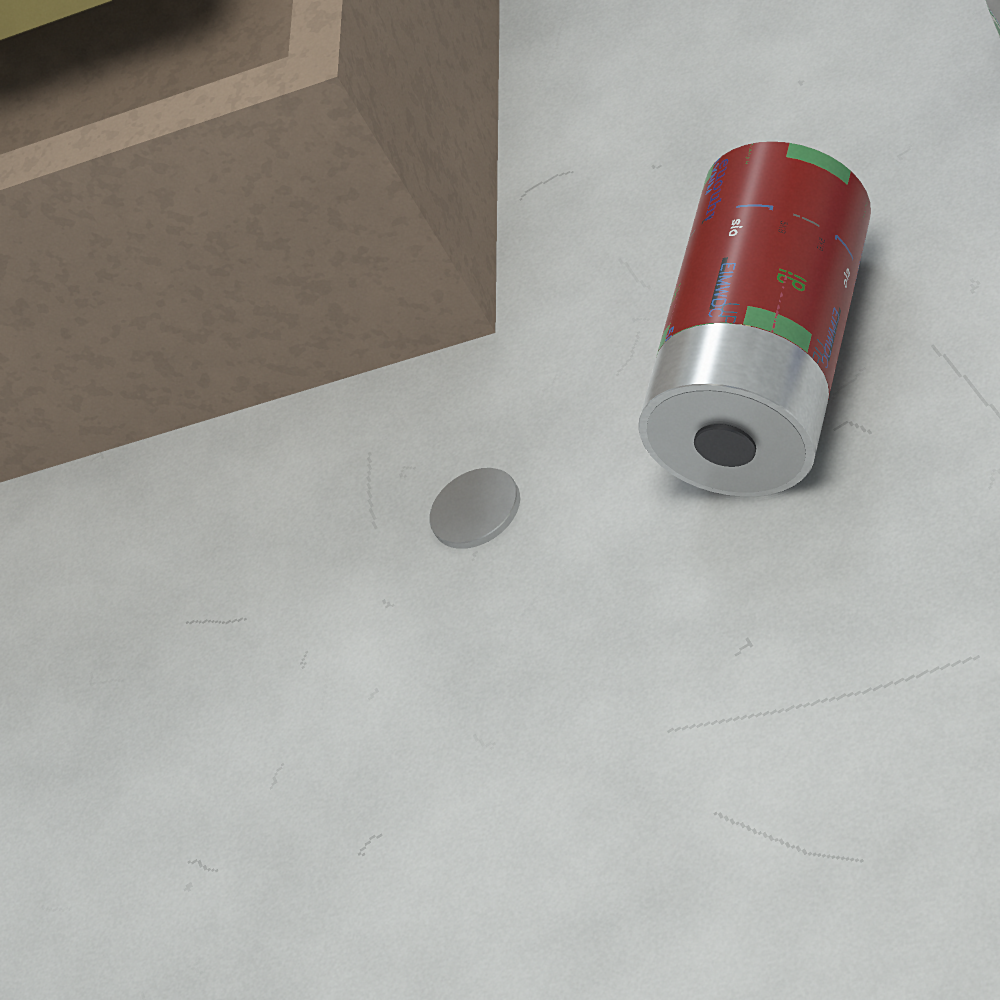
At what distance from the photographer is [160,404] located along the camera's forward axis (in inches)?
25.10

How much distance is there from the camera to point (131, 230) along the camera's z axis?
0.600 m

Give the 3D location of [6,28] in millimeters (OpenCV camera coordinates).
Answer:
(-116, -111, 705)

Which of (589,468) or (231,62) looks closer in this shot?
(589,468)

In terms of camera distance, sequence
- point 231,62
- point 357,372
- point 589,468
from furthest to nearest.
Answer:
point 231,62 > point 357,372 > point 589,468

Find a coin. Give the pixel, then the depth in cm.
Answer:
[474, 508], 58.8 cm

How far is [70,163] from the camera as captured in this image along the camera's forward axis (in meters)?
0.588

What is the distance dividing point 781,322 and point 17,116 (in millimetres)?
264

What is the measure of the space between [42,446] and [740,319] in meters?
0.177

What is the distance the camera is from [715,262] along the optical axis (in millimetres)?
557

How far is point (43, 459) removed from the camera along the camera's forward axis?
65.1cm

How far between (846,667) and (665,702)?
0.112 ft

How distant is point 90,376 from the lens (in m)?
0.631

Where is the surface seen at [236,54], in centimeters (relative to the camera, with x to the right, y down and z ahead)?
(-6.3, -10.7, 71.7)

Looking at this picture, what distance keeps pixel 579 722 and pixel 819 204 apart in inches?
4.26

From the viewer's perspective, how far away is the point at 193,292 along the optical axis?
0.613 meters

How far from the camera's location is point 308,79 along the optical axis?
0.573 m

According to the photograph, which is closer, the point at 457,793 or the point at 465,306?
the point at 457,793
